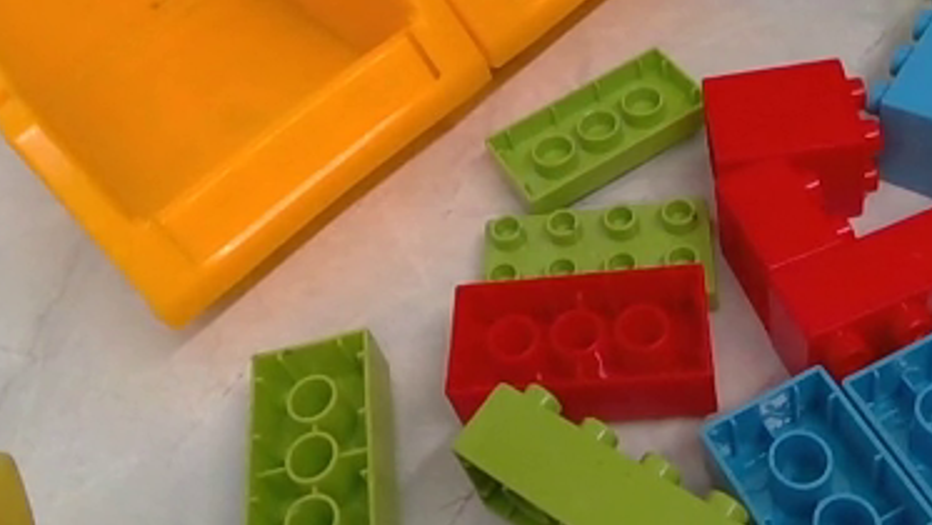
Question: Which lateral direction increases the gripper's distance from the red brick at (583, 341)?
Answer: left

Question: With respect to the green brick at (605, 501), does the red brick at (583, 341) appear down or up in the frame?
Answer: up

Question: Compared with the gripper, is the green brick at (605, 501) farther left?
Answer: nope

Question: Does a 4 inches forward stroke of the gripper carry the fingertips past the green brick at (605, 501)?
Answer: yep

